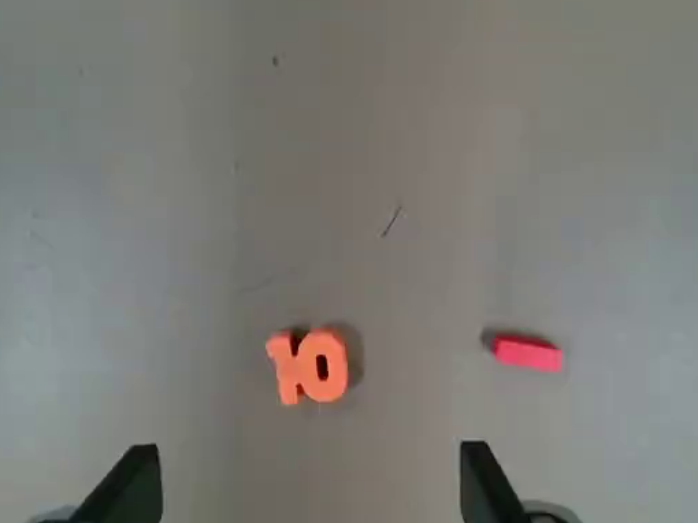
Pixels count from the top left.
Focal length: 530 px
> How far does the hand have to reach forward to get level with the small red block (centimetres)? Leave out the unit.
10.9
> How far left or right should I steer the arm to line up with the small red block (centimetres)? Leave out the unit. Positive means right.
9.3
